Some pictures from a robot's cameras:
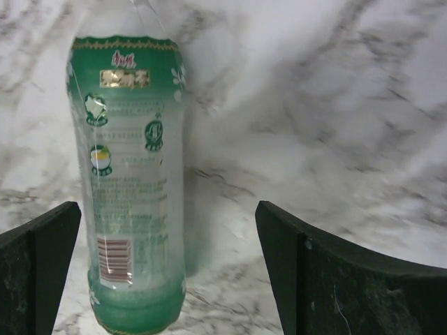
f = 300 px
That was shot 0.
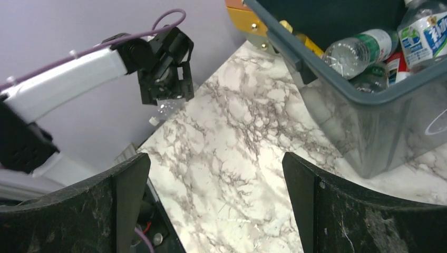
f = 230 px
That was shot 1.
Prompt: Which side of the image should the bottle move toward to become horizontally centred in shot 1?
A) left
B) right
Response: A)

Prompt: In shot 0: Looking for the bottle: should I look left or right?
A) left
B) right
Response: A)

